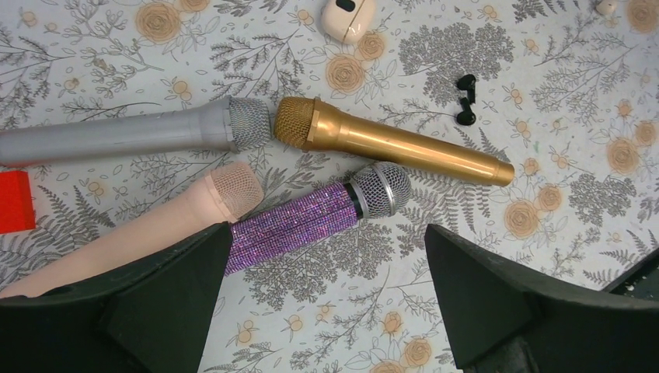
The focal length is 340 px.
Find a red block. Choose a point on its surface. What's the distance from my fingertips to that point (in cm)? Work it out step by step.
Where the fingertips would meet: pixel (326, 232), depth ≈ 14.9 cm
Red block: pixel (17, 210), depth ≈ 27.4 cm
Forward = object depth - fingertip depth = 27.4 - 14.9 = 12.5 cm
Right of the fingertips ≈ -25.7 cm
Down from the fingertips ≈ -0.2 cm
Distance = √(forward² + right² + down²) = √(12.5² + (-25.7)² + (-0.2)²) = 28.6 cm
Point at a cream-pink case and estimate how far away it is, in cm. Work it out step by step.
Location: (346, 19)
Edges: (321, 22), (370, 22)
Span in the image = 370 - 321 = 49 px
Physical span ≈ 4.7 cm
Distance = focal length · physical span / span in the image = 340 · 4.7 / 49 = 32.6 cm
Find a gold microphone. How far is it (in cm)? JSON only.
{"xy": [314, 127], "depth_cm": 27.7}
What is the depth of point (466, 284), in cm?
10.3
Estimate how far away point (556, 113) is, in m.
0.36
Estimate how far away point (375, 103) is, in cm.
33.6
